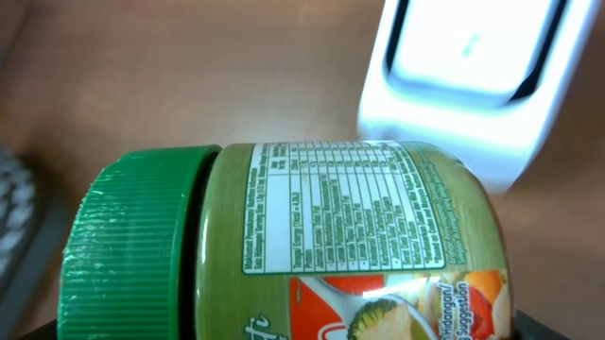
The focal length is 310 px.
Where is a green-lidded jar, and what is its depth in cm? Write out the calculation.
Pixel: (307, 240)
Opposite edges: (69, 240), (501, 240)
Span in pixels = 501 − 69 = 432 px
Physical span ≈ 9.4 cm
Distance = focal length × physical span / span in pixels = 310 × 9.4 / 432 = 6.7 cm
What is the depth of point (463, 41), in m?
0.15
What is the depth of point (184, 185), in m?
0.07
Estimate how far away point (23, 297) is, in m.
0.36
